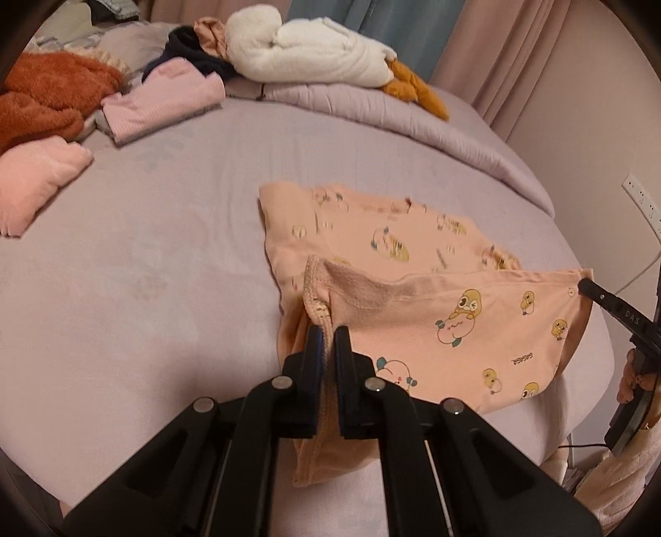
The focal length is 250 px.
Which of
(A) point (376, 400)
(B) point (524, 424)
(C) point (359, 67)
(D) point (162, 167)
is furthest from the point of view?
(C) point (359, 67)

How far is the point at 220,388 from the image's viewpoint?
150 millimetres

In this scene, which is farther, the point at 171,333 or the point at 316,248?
the point at 316,248

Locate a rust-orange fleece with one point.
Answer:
(50, 95)

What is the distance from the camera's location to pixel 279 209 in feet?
0.76

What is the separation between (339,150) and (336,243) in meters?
0.23

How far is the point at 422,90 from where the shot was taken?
0.63 meters

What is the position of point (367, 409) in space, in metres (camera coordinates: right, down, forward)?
(0.011, 0.042, 0.069)

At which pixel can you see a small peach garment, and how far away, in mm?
[455, 322], 161 mm

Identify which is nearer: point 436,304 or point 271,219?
point 436,304

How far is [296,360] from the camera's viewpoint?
0.09 metres

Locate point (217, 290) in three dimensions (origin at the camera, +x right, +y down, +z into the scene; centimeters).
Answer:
(-9.4, 1.6, 19.5)

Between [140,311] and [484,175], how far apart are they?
2.650 ft

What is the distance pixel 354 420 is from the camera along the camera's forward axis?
0.07 m

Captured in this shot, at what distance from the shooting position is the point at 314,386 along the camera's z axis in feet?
0.25

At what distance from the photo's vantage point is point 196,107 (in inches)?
13.58

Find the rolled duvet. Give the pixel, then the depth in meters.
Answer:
(434,128), 0.530 meters

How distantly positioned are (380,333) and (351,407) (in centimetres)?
8.2

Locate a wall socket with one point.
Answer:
(640, 205)

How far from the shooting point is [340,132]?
45.9cm

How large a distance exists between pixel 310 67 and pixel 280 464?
64.7cm
